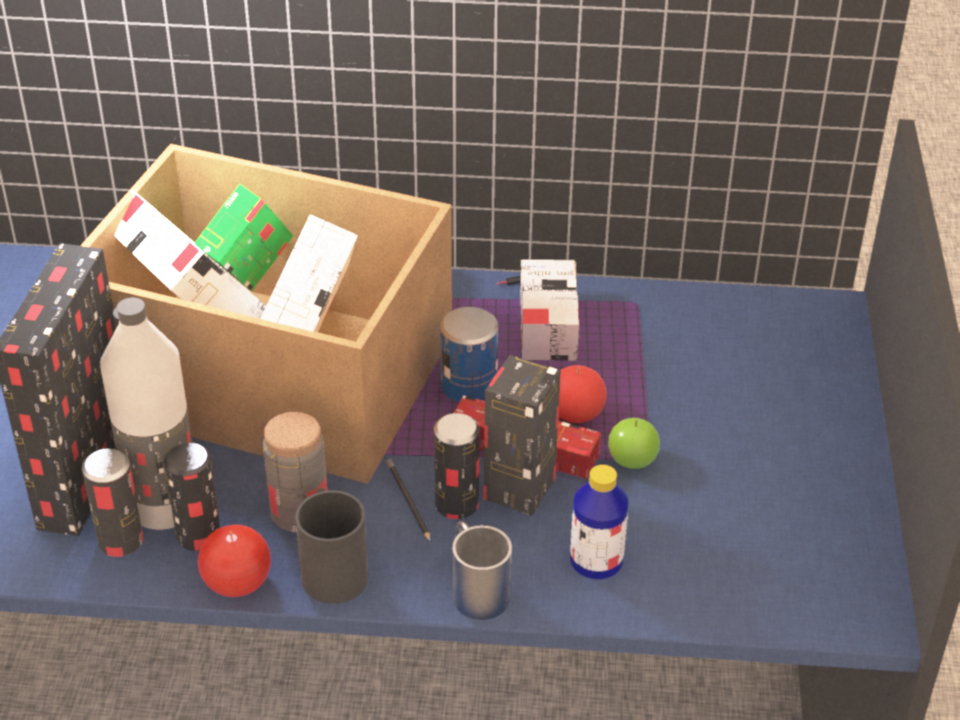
1. What's the distance between the mug at (336, 558) and the box at (311, 276) (centimeters)? No need to be exact. Spell it out.
Thirty-six centimetres
2. What's the distance between the pencil at (408, 498) and the spot at pixel (202, 626) (centimeters)? No need to be exact. Spell it out.
Ninety-five centimetres
3. What's the distance between the spot at pixel (841, 69) and the spot at pixel (557, 328) (centimeters)? No need to be exact. Spell it out.
Fifty-six centimetres
